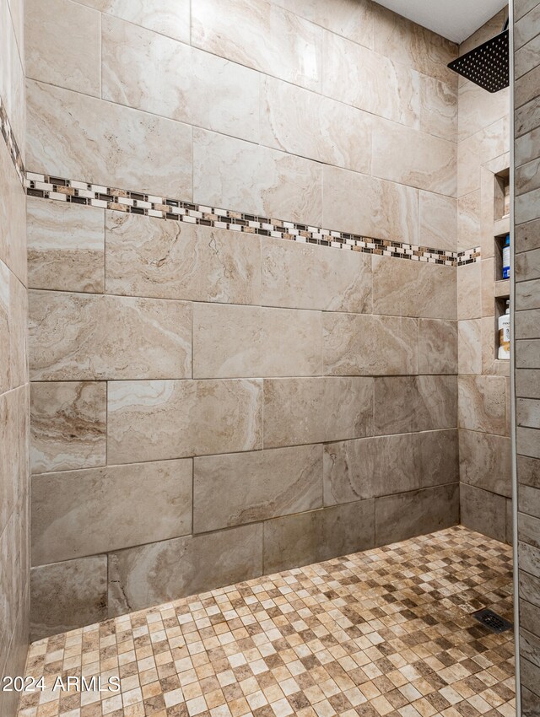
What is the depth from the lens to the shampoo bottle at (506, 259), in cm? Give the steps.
Edges: (506, 235), (506, 279)
Real size parallel to the image plane: about 21.9 cm
Apparent size = 279 - 235 = 44 px
Focal length: about 410 px
Distance from the camera = focal length * real size / apparent size = 410 * 21.9 / 44 = 204.1 cm
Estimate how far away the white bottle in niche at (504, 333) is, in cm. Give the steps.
Edges: (505, 300), (504, 360)
Real size parallel to the image plane: about 29.2 cm
Apparent size = sqrt((505 - 504)^2 + (360 - 300)^2) = 60 px
Distance from the camera = focal length * real size / apparent size = 410 * 29.2 / 60 = 199.5 cm
